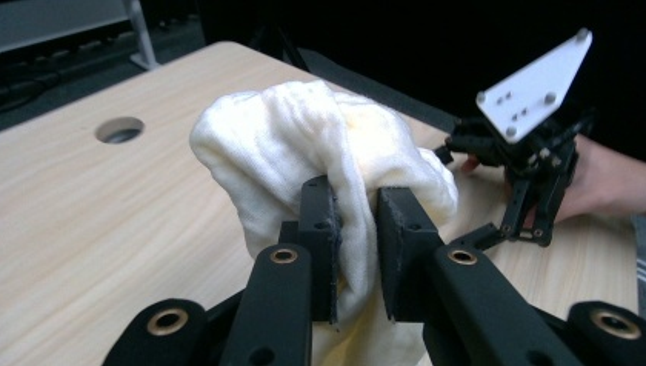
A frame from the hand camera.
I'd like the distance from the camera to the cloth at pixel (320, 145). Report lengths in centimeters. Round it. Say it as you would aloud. ten centimetres
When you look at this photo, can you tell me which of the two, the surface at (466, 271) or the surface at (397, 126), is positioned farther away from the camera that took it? the surface at (397, 126)
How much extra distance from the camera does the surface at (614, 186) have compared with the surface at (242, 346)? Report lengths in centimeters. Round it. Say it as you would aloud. twenty-four centimetres
